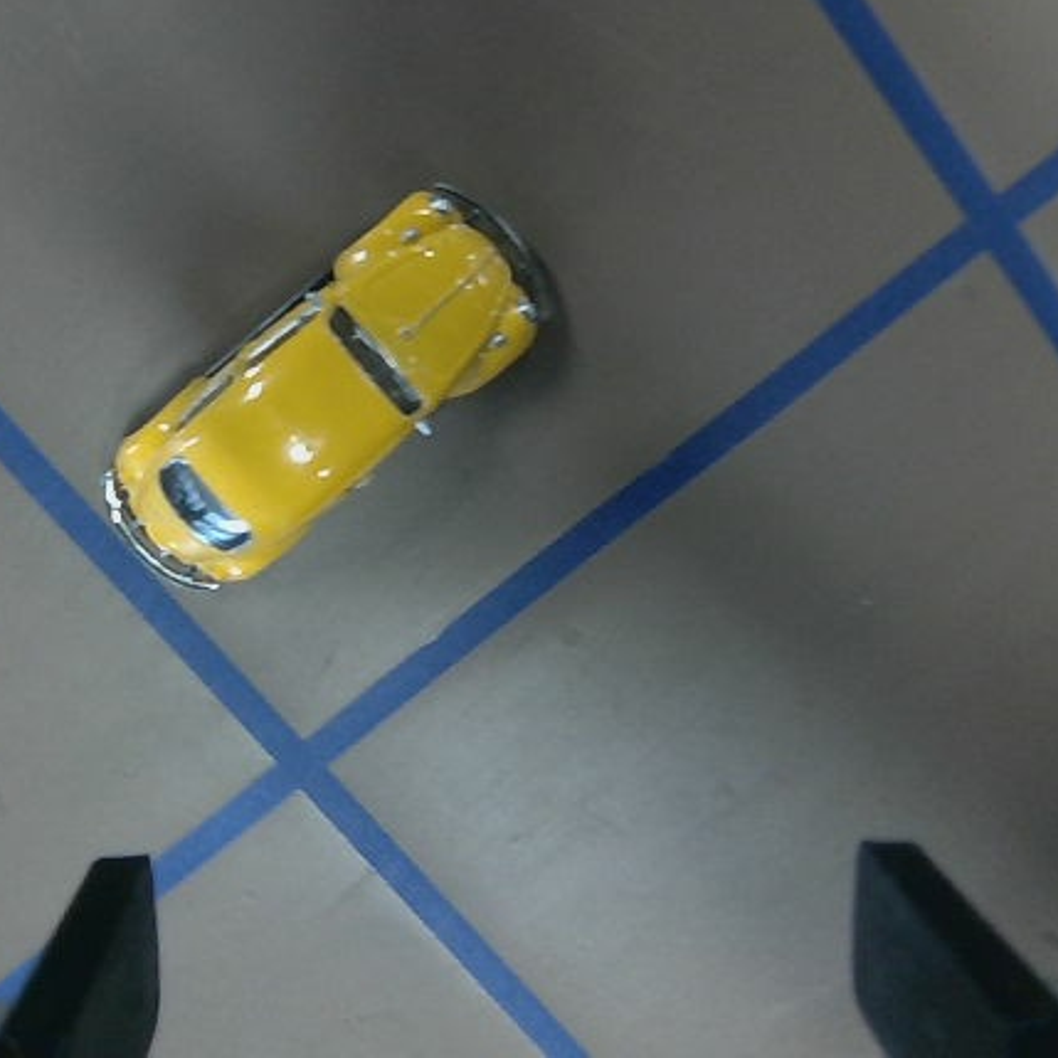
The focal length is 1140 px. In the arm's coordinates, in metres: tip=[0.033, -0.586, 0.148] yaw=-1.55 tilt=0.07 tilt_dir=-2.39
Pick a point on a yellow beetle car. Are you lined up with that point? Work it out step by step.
Yellow beetle car: pixel (435, 299)
Spot straight below the gripper: (429, 586)
Offset right in the picture ≈ 0.001 m
Offset up in the picture ≈ 0.079 m
Picture right, in the arm's axes = (cos(yaw), sin(yaw)) = (cos(-1.55), sin(-1.55)) = (0.021, -1.000)
Picture up, in the arm's axes = (-sin(yaw), cos(yaw)) = (1.000, 0.021)
Move = offset right × picture right + offset up × picture up = 0.001 × (0.021, -1.000) + 0.079 × (1.000, 0.021) = (0.079, 0.001) m
New position = tip + move = (0.033, -0.586) + (0.079, 0.001) = (0.112, -0.585) m
Length of the move = √(0.079² + 0.001²) = 0.079 m
Lined up (within 0.02 m)? 0.079 ≥ 0.02, so no
